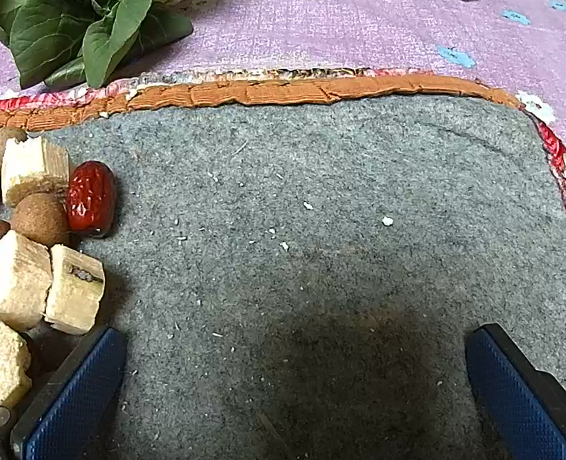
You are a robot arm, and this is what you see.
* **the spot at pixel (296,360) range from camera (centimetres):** 11.2
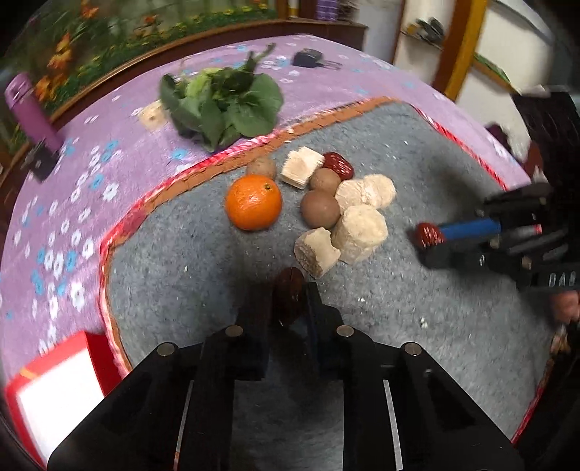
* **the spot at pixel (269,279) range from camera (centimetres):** 12.9
